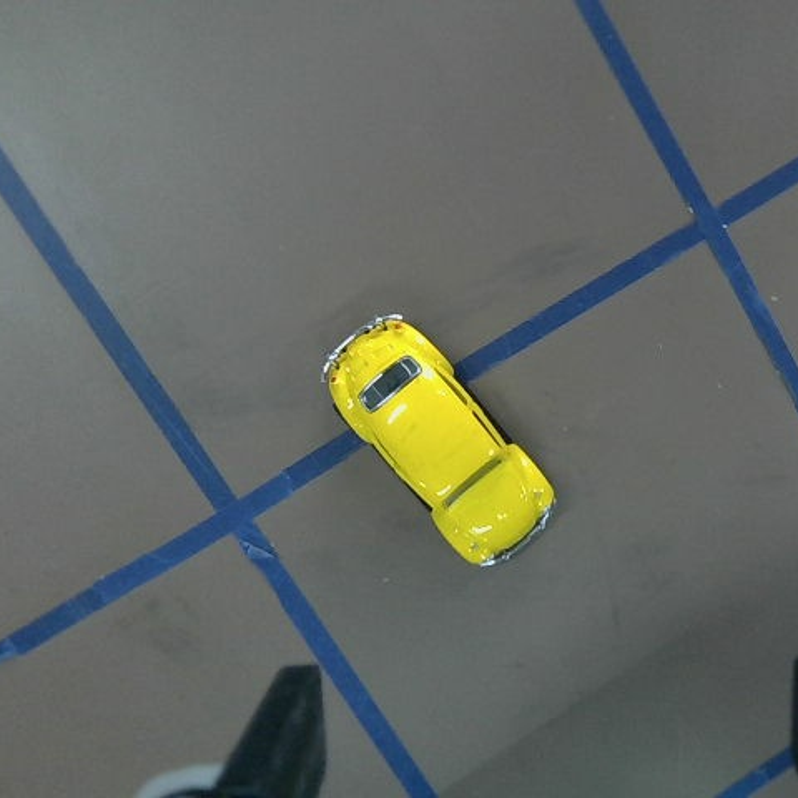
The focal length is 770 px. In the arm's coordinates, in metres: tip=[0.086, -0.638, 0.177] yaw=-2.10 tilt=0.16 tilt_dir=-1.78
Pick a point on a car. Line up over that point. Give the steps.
Car: pixel (398, 394)
Going straight down, the gripper lands at: (470, 530)
Offset right in the image ≈ -0.028 m
Offset up in the image ≈ 0.056 m
Image right, in the arm's axes = (cos(yaw), sin(yaw)) = (cos(-2.10), sin(-2.10)) = (-0.505, -0.863)
Image up, in the arm's axes = (-sin(yaw), cos(yaw)) = (0.863, -0.505)
Move = offset right × image right + offset up × image up = -0.028 × (-0.505, -0.863) + 0.056 × (0.863, -0.505) = (0.062, -0.004) m
Target = tip + move = (0.086, -0.638) + (0.062, -0.004) = (0.148, -0.642) m
Distance to move = √(0.062² + (-0.004)²) = 0.062 m
Lined up to begin with (within 0.02 m)? 0.062 ≥ 0.02, so no
